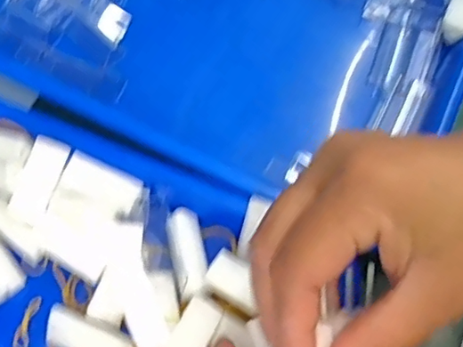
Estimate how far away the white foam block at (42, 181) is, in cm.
31.6
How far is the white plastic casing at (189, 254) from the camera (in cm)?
30.7
